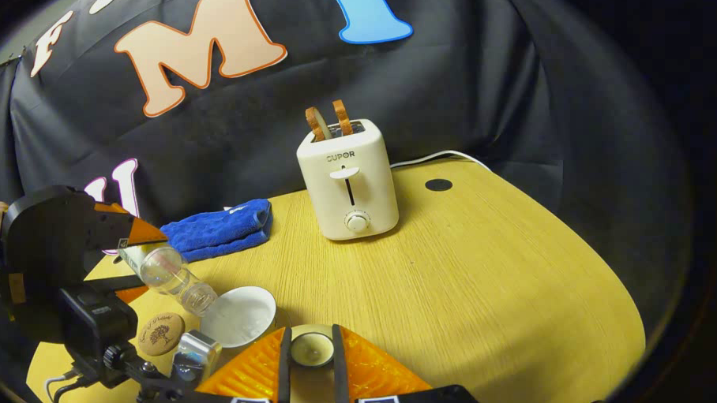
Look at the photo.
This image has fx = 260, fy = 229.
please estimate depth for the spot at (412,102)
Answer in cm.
About 53.0 cm.
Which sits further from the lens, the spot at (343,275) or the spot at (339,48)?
The spot at (339,48).
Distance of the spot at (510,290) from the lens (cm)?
About 23.1 cm.
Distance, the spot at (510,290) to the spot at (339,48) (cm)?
About 57.9 cm.
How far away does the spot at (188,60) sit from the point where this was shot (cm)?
About 39.4 cm.
